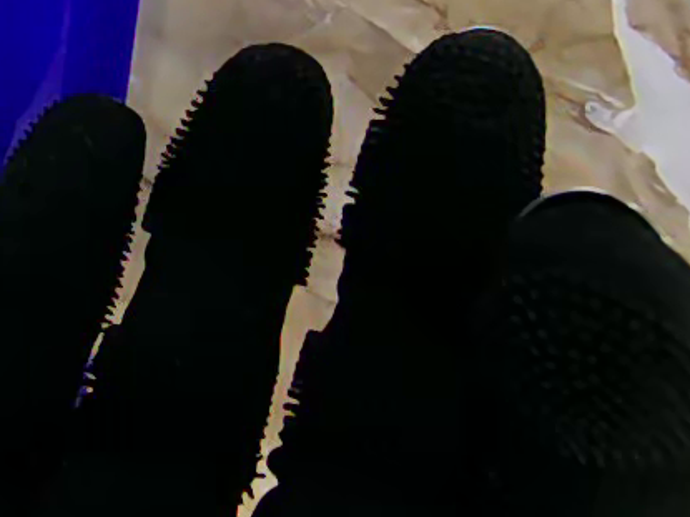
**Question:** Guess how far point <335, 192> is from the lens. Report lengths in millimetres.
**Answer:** 150 mm

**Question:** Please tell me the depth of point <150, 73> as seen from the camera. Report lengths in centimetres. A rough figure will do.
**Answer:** 15 cm

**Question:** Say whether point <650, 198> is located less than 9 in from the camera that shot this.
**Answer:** Yep

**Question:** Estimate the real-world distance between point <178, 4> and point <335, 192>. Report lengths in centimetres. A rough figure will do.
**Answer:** 4 cm

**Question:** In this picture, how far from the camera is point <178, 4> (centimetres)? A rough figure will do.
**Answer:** 15 cm

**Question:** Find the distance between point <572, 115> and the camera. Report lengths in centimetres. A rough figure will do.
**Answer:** 13 cm

